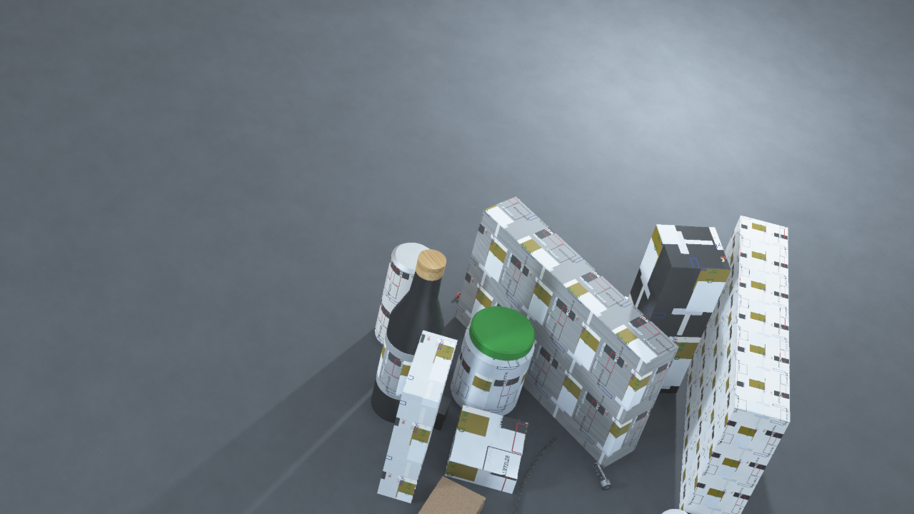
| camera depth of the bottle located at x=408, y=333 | 5.0 feet |
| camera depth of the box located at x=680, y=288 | 5.3 feet |
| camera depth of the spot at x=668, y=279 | 5.2 feet |
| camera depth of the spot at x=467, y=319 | 5.7 feet |
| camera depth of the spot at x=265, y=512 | 4.9 feet |
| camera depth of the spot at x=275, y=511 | 4.9 feet |
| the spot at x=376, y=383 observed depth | 5.3 feet |
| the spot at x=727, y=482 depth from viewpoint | 5.0 feet |
